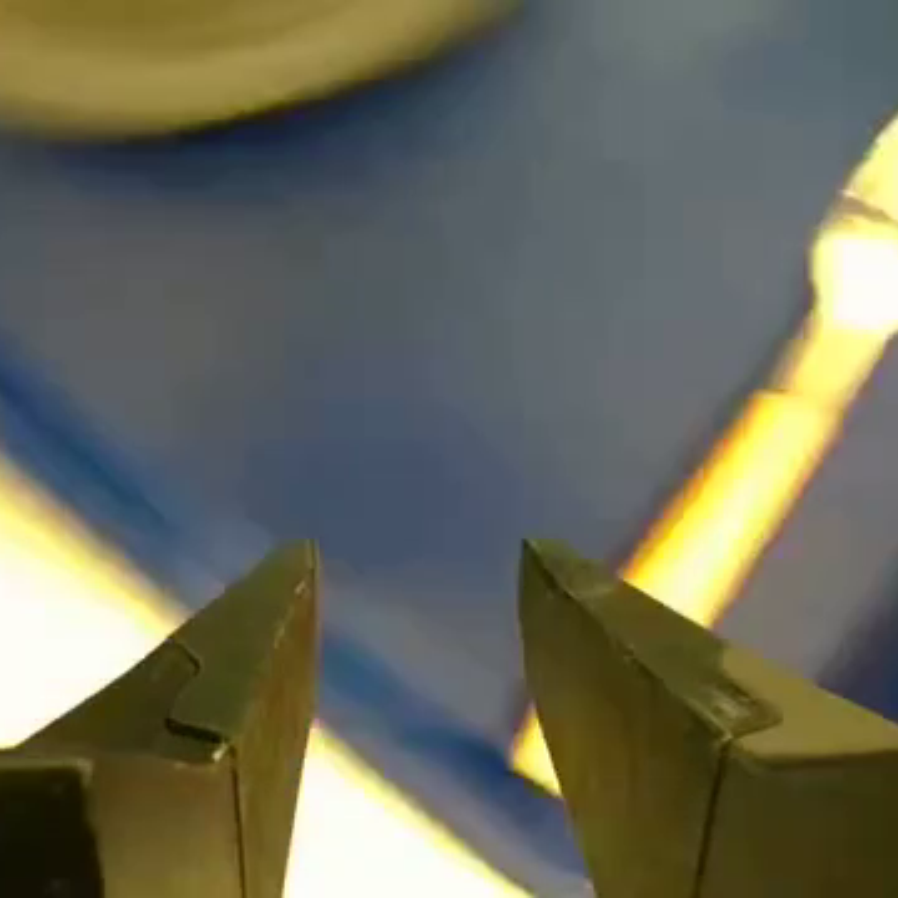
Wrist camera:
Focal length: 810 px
Q: How much space is there between your fingertips and the orange handle seen at x=826, y=375?
A. 23.4 cm
B. 36.8 cm
C. 14.9 cm
D. 57.9 cm
A: C. 14.9 cm
